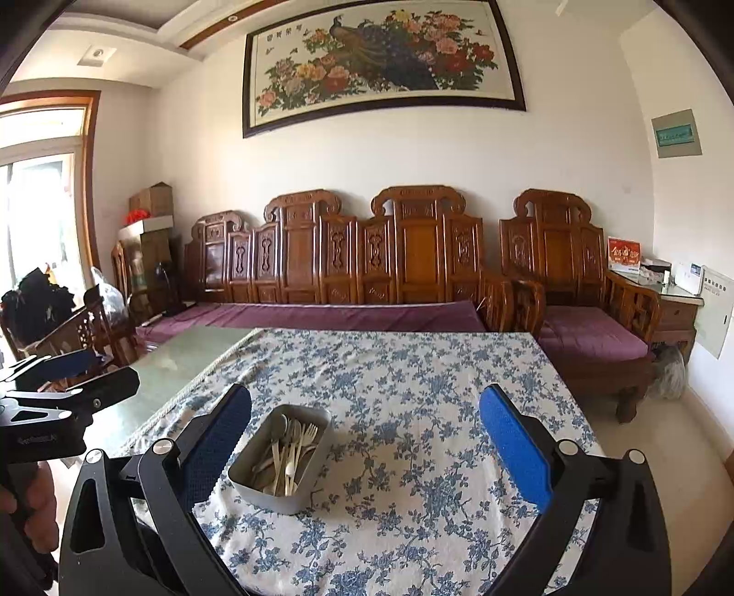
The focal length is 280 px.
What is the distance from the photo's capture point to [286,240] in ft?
5.473

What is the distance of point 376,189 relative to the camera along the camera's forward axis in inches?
59.98

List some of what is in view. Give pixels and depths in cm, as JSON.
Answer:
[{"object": "tray", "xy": [257, 479], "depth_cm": 39.2}, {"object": "utensils", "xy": [292, 452], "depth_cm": 43.8}]

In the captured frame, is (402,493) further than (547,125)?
No

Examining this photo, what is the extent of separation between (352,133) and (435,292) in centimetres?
105.3

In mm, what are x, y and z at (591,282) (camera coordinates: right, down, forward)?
(1303, -158, 1243)

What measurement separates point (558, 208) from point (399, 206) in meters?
0.940

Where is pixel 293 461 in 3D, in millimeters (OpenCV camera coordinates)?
(-118, 252, 410)

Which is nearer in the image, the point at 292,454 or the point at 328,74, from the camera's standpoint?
the point at 292,454

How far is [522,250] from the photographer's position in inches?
53.42

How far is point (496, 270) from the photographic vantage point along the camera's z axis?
1361 mm

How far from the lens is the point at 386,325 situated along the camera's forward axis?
4.092 feet

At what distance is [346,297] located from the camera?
1.612m

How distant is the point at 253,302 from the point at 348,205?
0.869 meters

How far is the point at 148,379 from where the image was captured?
2.240ft

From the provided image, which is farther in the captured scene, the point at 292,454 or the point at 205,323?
the point at 205,323

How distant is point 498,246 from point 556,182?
0.559 m

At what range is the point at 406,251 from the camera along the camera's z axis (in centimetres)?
150.8
